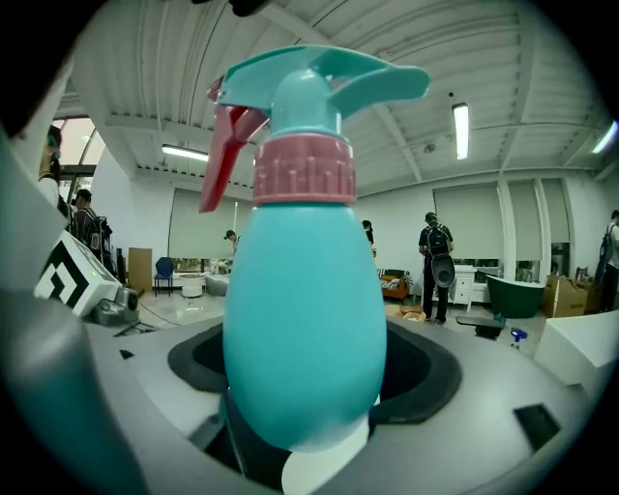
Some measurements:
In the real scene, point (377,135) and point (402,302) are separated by 10.2 feet, point to point.
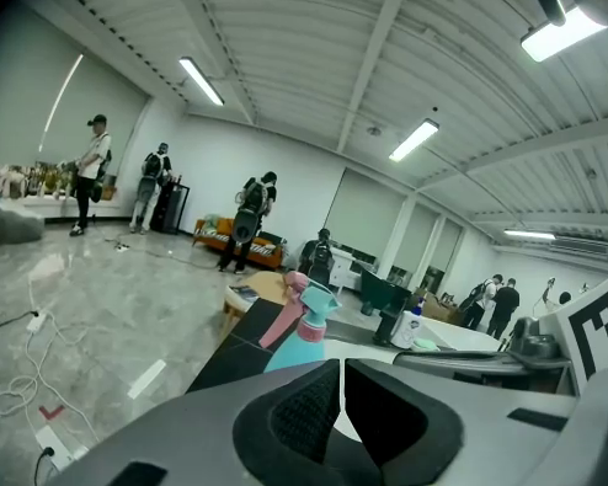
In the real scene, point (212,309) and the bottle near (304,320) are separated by 6.0 feet, point to point.
